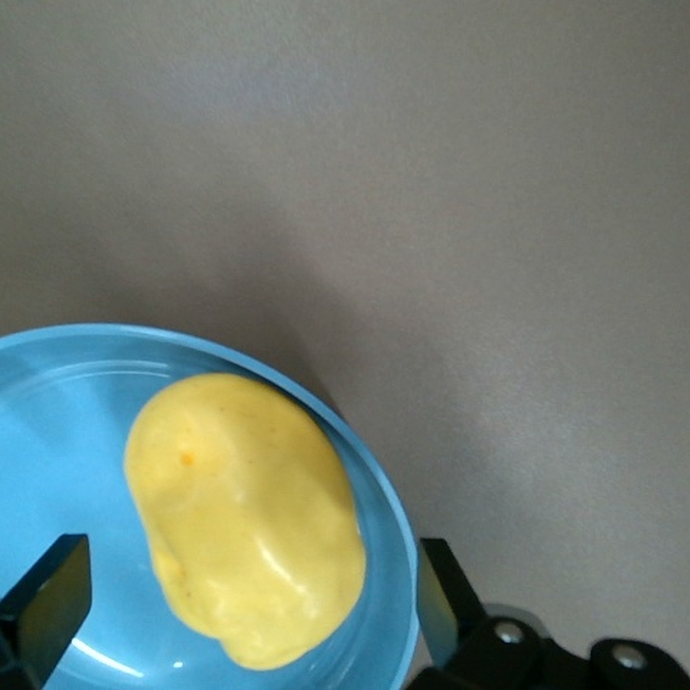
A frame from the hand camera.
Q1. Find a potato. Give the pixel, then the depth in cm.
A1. 245,519, 14.5 cm

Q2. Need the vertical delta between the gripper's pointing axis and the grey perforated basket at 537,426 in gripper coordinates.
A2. I can't find the grey perforated basket in this picture.

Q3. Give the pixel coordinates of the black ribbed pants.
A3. This photo doesn't show any black ribbed pants.

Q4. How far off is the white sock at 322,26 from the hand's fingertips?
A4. This image doesn't seem to have a white sock in it.

